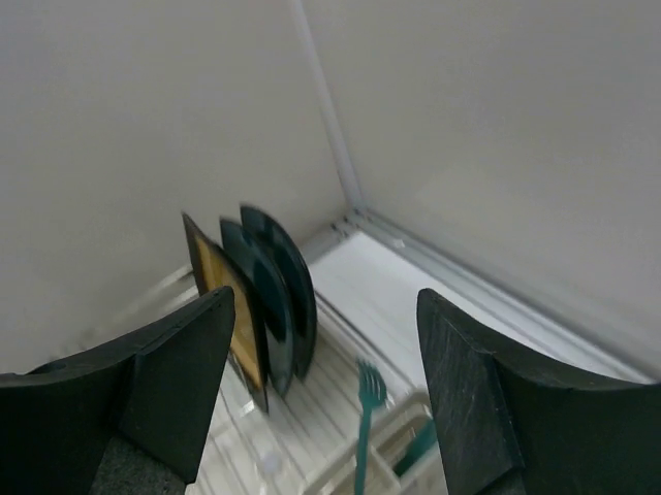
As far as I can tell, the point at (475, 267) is 627 mm from the camera.
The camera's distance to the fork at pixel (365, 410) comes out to 292 mm.
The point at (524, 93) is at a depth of 389 mm.
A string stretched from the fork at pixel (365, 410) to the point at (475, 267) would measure 396 mm.
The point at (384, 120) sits 604 mm from the camera.
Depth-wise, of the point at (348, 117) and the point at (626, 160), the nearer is the point at (626, 160).
